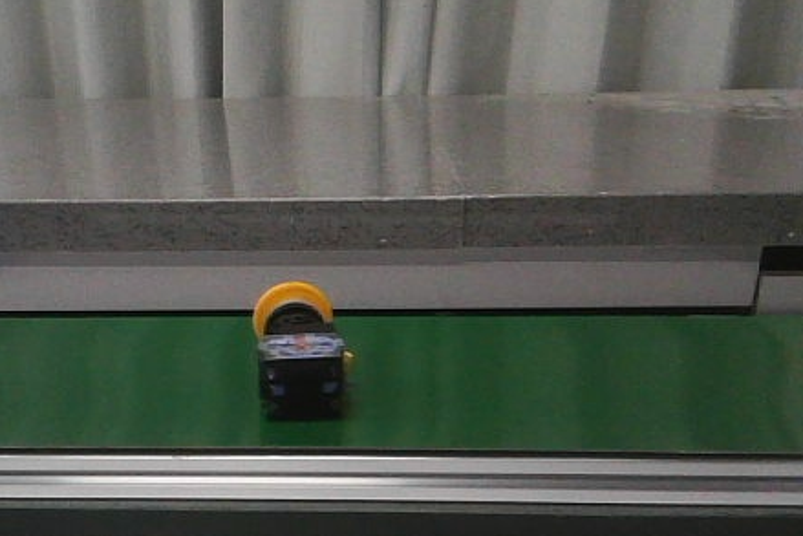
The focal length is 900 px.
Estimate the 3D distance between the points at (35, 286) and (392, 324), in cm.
34.2
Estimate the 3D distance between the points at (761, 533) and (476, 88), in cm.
94.7
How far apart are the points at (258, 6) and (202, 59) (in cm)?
10.4
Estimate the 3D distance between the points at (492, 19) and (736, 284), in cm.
69.7
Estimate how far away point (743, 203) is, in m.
0.633
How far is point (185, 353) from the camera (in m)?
0.445
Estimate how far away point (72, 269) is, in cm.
69.0
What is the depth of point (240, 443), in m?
0.362
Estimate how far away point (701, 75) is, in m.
1.209
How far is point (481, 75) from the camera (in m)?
1.243
